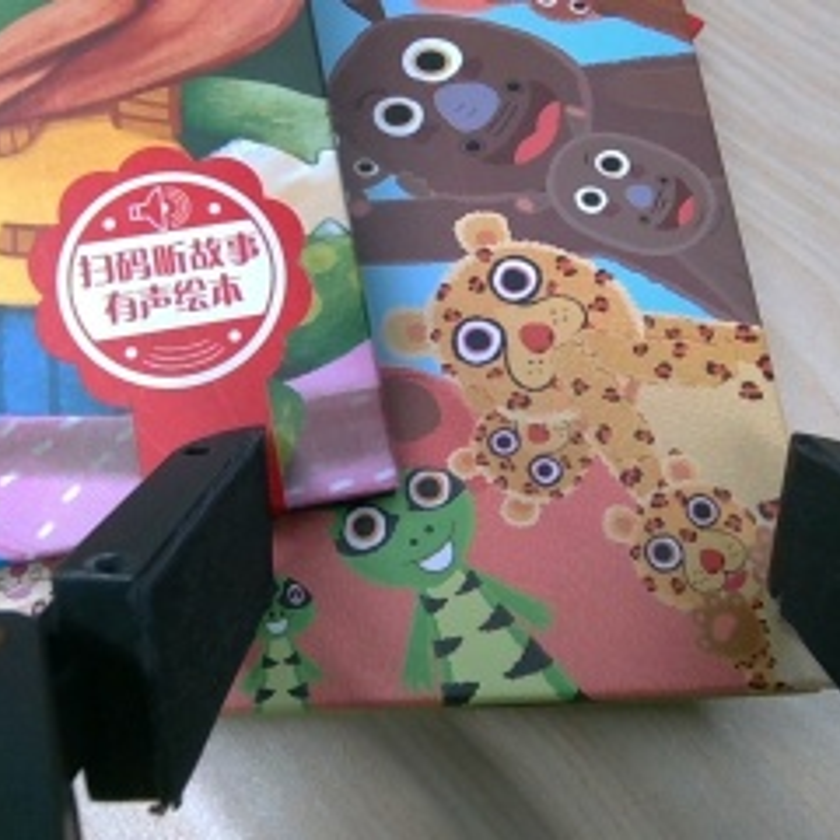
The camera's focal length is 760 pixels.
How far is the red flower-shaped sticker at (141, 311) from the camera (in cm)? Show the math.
Actual size: about 3.4 cm
Edges: (51, 345), (300, 252)
Apparent size = sqrt((300 - 51)^2 + (345 - 252)^2) = 266 px
Depth = focal length * actual size / apparent size = 760 * 3.4 / 266 = 9.7 cm
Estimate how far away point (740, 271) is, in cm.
12.8
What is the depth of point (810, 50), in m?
0.192
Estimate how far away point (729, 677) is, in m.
0.102
